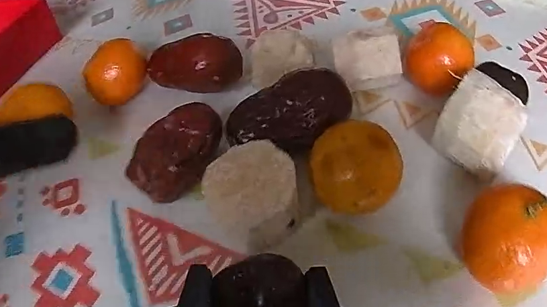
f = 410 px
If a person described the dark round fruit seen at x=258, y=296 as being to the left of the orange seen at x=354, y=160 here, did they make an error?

No

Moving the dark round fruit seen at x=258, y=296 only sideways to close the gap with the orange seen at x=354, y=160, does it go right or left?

Right

